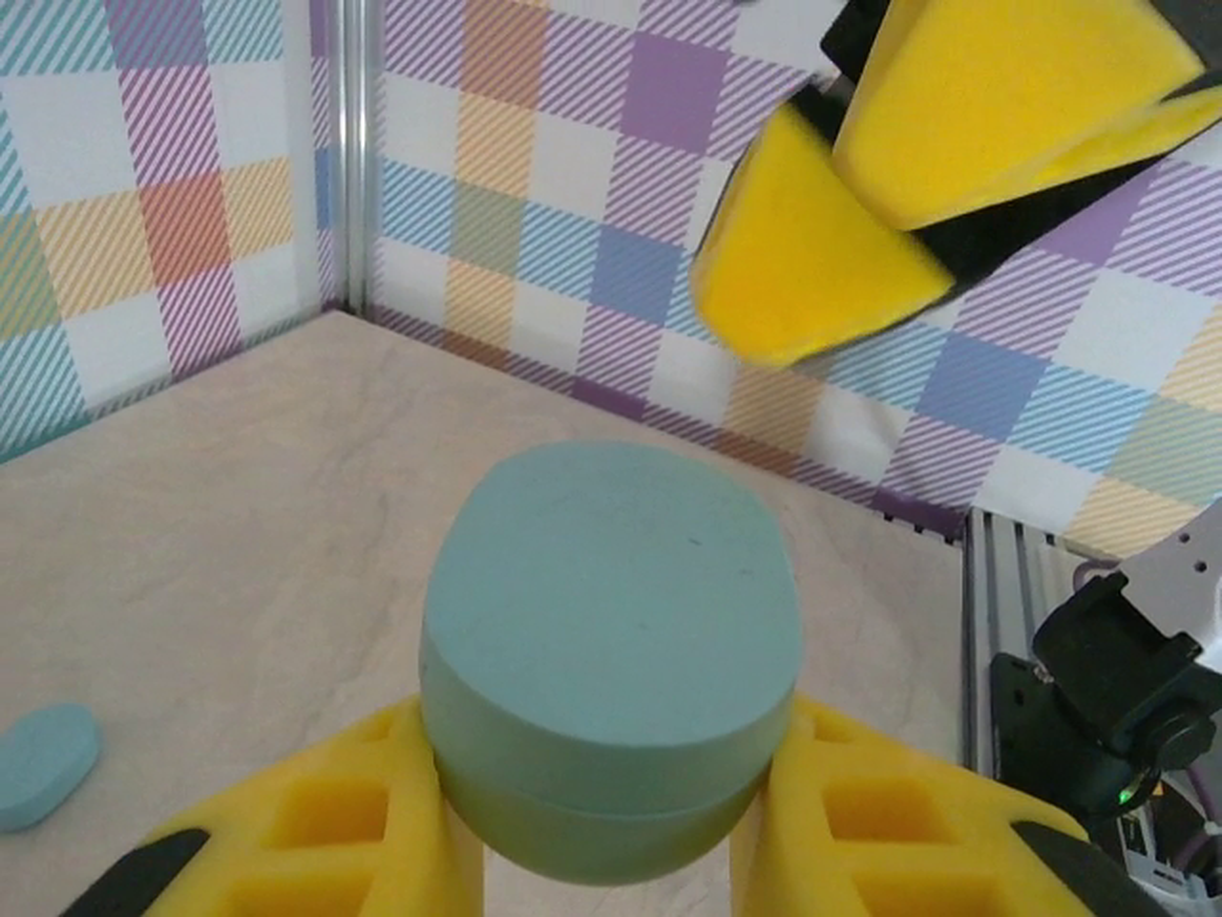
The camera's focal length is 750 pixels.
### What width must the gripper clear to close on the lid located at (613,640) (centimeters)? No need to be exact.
4

